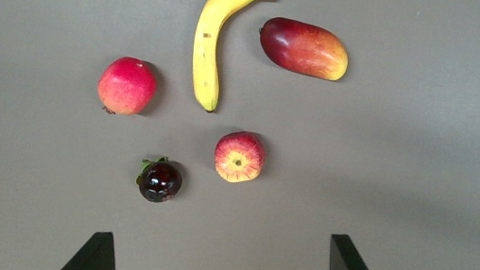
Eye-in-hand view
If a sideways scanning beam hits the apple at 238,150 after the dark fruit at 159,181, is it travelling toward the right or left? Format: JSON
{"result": "right"}
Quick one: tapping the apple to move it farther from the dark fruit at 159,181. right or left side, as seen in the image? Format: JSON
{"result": "left"}
